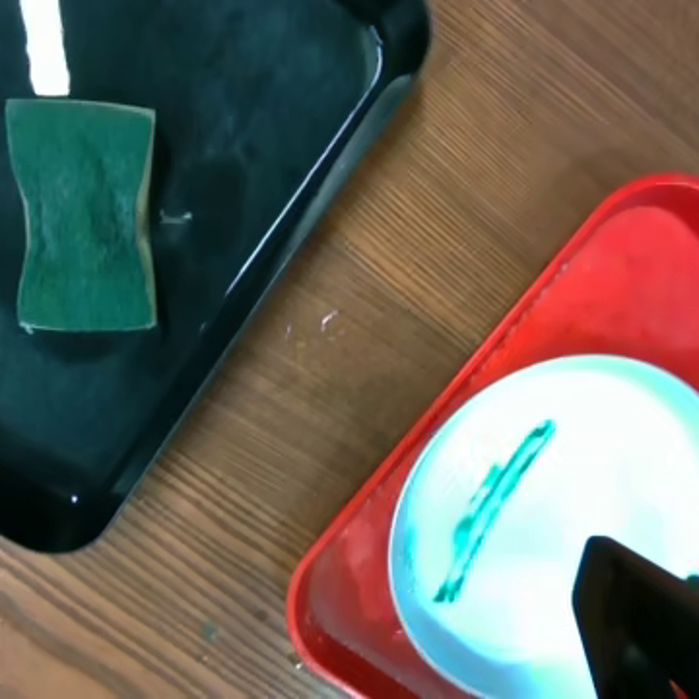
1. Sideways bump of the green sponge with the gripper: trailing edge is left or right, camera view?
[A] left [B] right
B
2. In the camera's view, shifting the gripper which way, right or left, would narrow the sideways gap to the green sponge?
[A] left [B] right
A
